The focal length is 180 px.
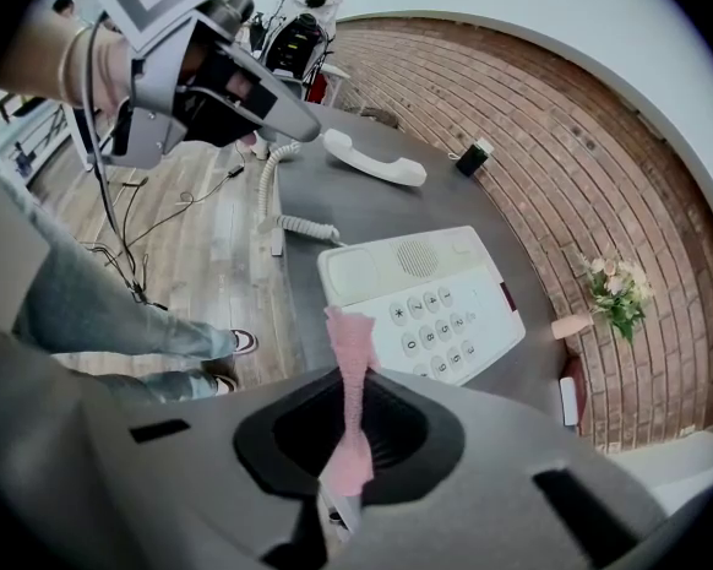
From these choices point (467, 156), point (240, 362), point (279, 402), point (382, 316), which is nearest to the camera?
point (279, 402)

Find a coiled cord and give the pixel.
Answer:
(292, 226)

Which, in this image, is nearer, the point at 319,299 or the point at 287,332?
the point at 319,299

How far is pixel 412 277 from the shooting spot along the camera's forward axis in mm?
177

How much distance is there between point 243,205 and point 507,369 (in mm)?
1401

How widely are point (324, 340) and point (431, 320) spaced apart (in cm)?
9.9

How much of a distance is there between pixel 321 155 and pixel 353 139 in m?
0.145

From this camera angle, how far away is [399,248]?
18.7 centimetres

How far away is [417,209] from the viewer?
1.048ft

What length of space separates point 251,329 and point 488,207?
1100mm

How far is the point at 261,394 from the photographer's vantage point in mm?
71

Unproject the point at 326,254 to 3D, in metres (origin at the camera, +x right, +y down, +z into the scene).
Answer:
(-0.028, -0.029, 0.171)

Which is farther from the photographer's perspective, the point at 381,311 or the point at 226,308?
the point at 226,308

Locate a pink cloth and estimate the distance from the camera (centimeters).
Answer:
[352,357], 10.1 centimeters

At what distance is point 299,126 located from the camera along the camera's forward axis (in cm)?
11.0

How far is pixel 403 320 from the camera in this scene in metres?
0.159

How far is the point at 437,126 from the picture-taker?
0.756 m

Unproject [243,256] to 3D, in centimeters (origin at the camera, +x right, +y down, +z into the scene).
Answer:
(-61.0, -14.7, 89.1)

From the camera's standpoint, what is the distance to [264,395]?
7.1cm
